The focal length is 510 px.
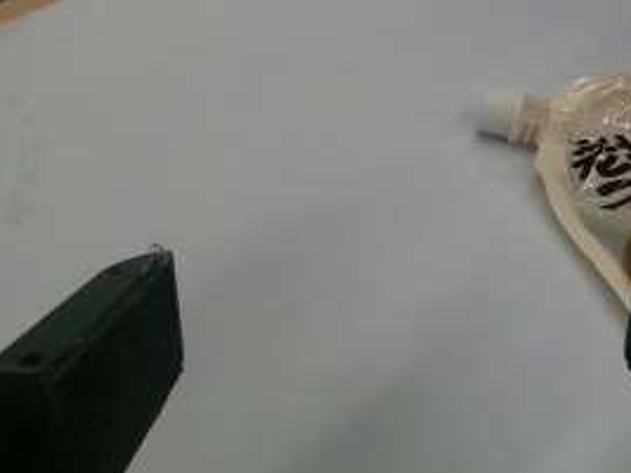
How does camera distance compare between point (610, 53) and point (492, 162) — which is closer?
point (492, 162)

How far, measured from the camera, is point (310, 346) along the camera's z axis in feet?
0.560

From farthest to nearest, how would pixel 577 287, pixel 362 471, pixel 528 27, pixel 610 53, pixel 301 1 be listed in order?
pixel 301 1
pixel 528 27
pixel 610 53
pixel 577 287
pixel 362 471

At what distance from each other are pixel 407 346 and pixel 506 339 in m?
0.032

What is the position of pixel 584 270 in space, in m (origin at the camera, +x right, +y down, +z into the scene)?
(0.093, 0.012, 0.171)

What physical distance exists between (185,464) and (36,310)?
89mm

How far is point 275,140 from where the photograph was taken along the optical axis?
0.236m

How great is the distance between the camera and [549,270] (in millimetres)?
173

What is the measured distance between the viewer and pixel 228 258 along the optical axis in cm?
19.9

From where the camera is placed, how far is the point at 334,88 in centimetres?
25.3

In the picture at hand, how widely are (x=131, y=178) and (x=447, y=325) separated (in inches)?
6.05

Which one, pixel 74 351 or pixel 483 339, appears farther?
pixel 483 339

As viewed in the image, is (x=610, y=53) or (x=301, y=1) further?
(x=301, y=1)

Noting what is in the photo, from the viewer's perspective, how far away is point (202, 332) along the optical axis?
0.181 meters

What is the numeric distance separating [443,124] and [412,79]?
36 millimetres

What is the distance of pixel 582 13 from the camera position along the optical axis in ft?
0.857

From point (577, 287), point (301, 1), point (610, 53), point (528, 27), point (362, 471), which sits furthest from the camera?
point (301, 1)

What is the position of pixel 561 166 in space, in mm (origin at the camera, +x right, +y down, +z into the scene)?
(95, -27, 192)

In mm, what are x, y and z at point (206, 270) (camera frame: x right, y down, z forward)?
(-41, 13, 197)

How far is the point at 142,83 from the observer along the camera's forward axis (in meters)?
0.280

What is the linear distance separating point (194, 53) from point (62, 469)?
0.864ft

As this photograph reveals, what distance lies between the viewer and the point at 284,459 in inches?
5.90
